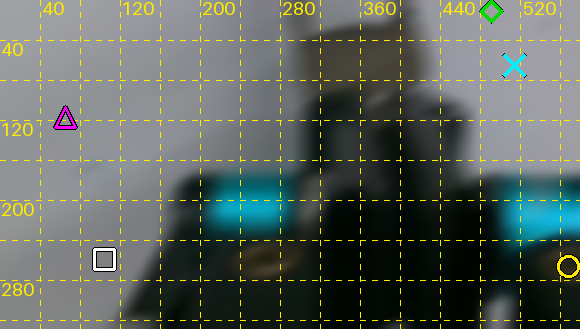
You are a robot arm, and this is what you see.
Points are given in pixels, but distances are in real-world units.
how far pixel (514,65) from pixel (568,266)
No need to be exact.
0.08 m
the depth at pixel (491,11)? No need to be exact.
0.14 m
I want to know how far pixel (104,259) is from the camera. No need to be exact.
0.13 m
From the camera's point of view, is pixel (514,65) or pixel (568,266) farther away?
Pixel (514,65)
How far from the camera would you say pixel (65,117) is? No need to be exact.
0.13 m
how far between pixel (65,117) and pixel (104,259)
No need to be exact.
0.03 m
